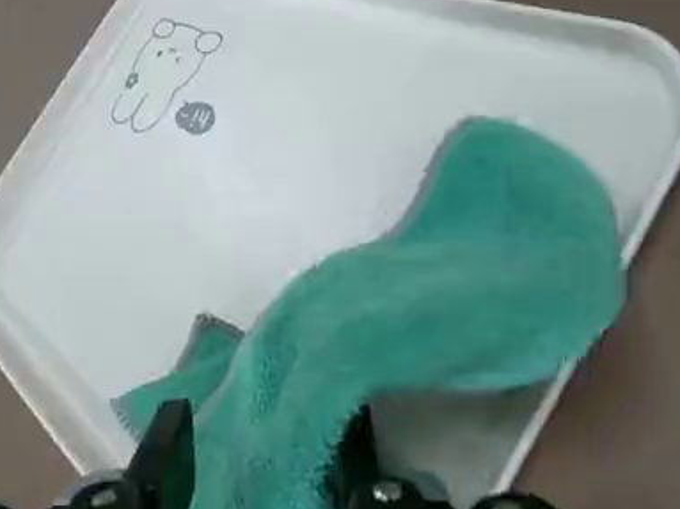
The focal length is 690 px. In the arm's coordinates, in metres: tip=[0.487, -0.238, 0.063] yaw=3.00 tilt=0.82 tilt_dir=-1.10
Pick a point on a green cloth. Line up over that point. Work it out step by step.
Green cloth: at (446, 311)
Where the gripper would land: (268, 430)
Error right in the image ≈ 0.040 m
Error up in the image ≈ 0.024 m
Image right, in the arm's axes = (cos(yaw), sin(yaw)) = (cos(3.00), sin(3.00)) = (-0.990, 0.141)
Image up, in the arm's axes = (-sin(yaw), cos(yaw)) = (-0.141, -0.990)
Move = error right * image right + error up * image up = 0.040 * (-0.990, 0.141) + 0.024 * (-0.141, -0.990) = (-0.043, -0.018) m
New position = tip + move = (0.487, -0.238) + (-0.043, -0.018) = (0.444, -0.256) m
Distance to move = sqrt((-0.043)^2 + (-0.018)^2) = 0.047 m
Lined up before the move (within 0.02 m)? 0.047 >= 0.02, so no
